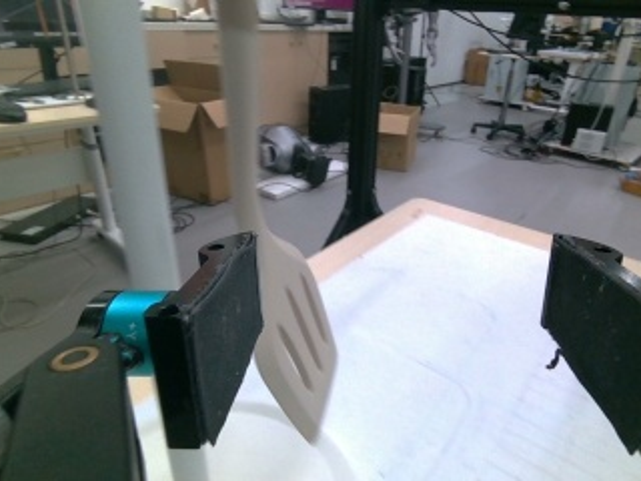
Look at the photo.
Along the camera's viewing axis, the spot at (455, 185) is 258.3 centimetres out.
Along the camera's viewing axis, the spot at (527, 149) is 319.8 centimetres out.
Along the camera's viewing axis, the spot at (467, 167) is 286.1 centimetres out.
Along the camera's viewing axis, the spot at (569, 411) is 36.6 centimetres out.
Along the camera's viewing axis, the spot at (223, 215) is 218.7 centimetres out.
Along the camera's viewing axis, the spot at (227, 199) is 236.0 centimetres out.
